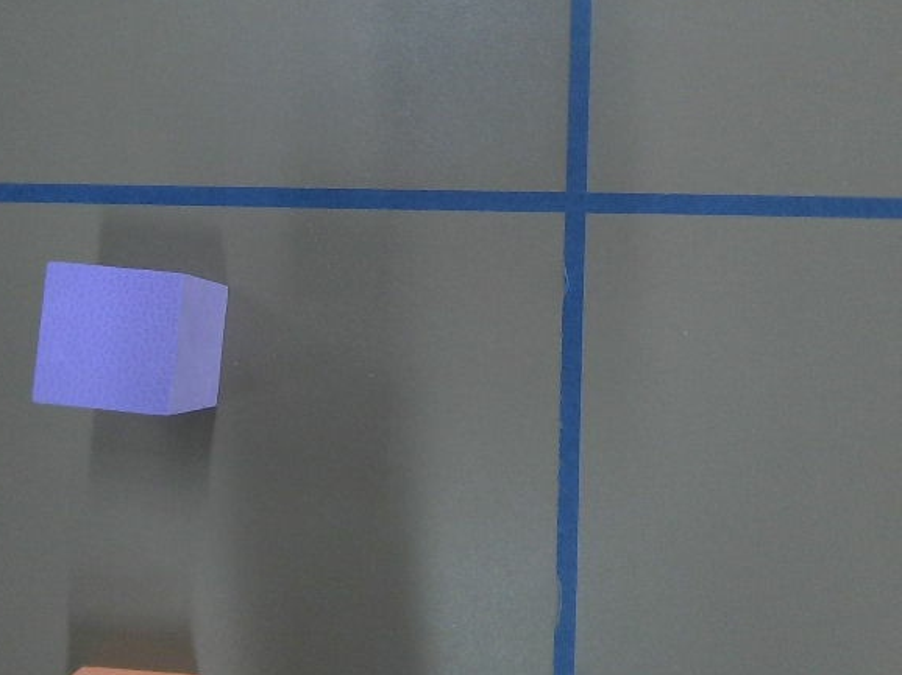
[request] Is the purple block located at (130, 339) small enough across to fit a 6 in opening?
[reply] yes
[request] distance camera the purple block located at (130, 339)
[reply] ~30.3 cm
